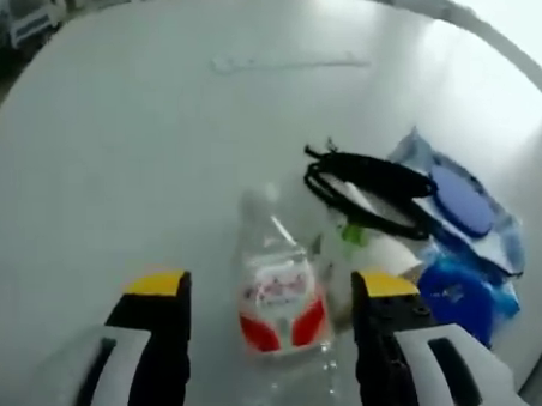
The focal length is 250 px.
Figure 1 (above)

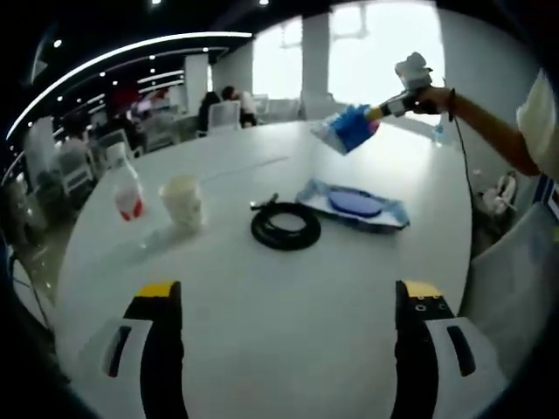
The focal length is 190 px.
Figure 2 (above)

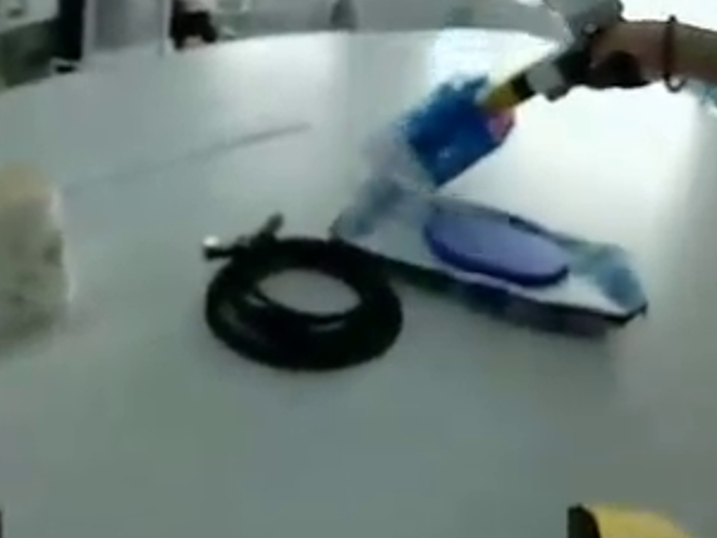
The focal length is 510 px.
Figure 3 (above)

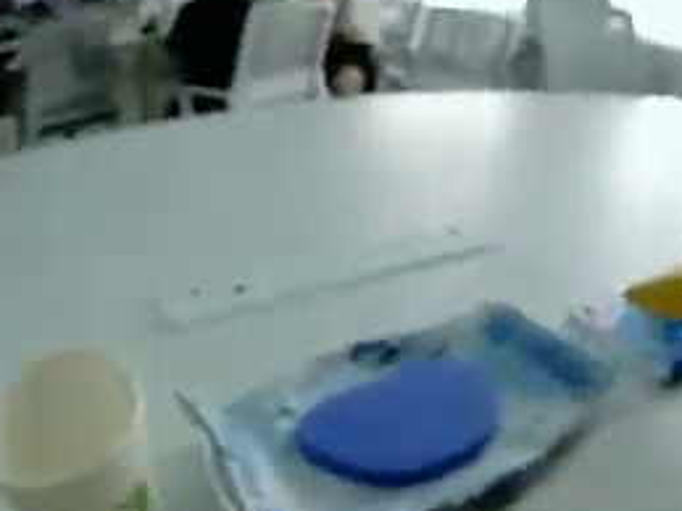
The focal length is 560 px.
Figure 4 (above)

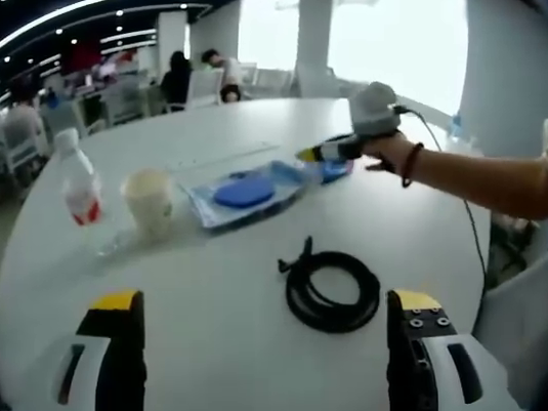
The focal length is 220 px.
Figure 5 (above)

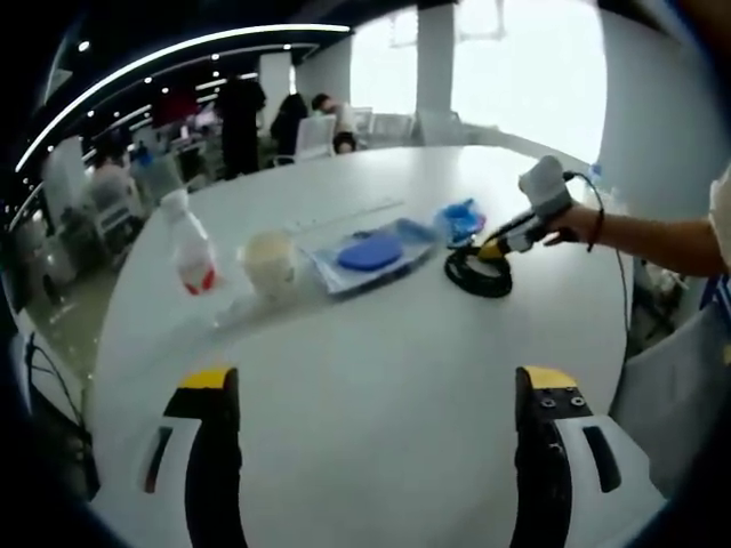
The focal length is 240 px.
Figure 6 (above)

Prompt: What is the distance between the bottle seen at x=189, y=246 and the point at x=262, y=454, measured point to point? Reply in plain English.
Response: Measured point to point, the bottle seen at x=189, y=246 and the point at x=262, y=454 are 0.216 meters apart.

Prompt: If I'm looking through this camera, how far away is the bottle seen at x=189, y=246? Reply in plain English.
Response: Measured from the camera, the bottle seen at x=189, y=246 is 0.197 meters away.

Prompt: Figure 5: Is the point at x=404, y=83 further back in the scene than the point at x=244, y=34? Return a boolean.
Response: False

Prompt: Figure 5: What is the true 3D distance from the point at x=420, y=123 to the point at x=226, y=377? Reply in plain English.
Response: The direct distance between the point at x=420, y=123 and the point at x=226, y=377 works out to 1.789 meters.

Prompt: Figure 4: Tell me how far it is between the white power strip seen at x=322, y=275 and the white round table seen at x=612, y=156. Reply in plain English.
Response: The real-world distance between the white power strip seen at x=322, y=275 and the white round table seen at x=612, y=156 is approximately 0.563 meters.

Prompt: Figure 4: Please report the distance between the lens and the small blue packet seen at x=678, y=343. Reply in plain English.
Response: Along the camera's viewing axis, the small blue packet seen at x=678, y=343 is 0.308 meters out.

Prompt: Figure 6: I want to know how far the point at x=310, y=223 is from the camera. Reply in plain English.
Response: By my estimate, the point at x=310, y=223 is 0.480 meters from the camera.

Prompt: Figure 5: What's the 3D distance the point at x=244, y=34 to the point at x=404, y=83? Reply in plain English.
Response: The point at x=404, y=83 lies at a distance from the point at x=244, y=34 of about 3.171 meters.

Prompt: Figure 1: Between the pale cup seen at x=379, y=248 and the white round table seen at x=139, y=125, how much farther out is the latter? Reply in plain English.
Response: The distance from the camera to the white round table seen at x=139, y=125 exceeds that to the pale cup seen at x=379, y=248 by 0.113 meters.

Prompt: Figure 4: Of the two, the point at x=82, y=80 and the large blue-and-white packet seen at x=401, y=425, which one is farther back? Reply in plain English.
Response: Checking the point at x=82, y=80 against the large blue-and-white packet seen at x=401, y=425, the farther from the camera turns out to be the point at x=82, y=80.

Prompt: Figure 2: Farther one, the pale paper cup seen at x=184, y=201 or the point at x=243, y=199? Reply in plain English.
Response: Depth comparison of the pale paper cup seen at x=184, y=201 and the point at x=243, y=199: the farther is the point at x=243, y=199.

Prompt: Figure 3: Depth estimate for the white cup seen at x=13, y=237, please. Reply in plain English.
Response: Along the camera's viewing axis, the white cup seen at x=13, y=237 is 0.220 meters out.

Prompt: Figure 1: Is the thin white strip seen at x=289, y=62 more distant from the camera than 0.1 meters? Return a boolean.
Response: True

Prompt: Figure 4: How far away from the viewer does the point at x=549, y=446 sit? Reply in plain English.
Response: The point at x=549, y=446 is at a depth of 0.241 meters.

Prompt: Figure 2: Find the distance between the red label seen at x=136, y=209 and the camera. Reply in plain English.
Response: Looking through the camera, the red label seen at x=136, y=209 is about 0.207 meters away.

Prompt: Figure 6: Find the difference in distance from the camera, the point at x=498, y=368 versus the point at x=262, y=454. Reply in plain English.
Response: The depth gap between the point at x=262, y=454 and the farther point at x=498, y=368 is 0.075 meters.

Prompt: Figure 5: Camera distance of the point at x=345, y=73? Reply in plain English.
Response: Relative to the camera, the point at x=345, y=73 sits at a depth of 2.167 meters.

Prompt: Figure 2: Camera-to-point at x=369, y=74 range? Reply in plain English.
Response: The point at x=369, y=74 sits 1.791 meters from the camera.

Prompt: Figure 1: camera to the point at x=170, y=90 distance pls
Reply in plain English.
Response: From where the picture was taken, the point at x=170, y=90 is about 0.290 meters away.

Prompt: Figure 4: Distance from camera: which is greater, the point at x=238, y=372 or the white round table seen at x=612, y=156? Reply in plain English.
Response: Between the point at x=238, y=372 and the white round table seen at x=612, y=156, the more distant from the lens is the white round table seen at x=612, y=156.

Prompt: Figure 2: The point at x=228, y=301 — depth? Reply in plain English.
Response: The distance between the lens and the point at x=228, y=301 is 0.188 meters.

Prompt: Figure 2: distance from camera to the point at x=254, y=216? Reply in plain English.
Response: In camera coordinates, the point at x=254, y=216 has a depth of 0.328 meters.

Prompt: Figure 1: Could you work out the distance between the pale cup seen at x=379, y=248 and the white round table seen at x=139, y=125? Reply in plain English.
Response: In the real scene, the pale cup seen at x=379, y=248 and the white round table seen at x=139, y=125 are separated by 0.267 meters, point to point.

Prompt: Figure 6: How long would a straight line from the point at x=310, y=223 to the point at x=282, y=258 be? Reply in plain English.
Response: Going straight from the point at x=310, y=223 to the point at x=282, y=258 covers 0.236 meters.

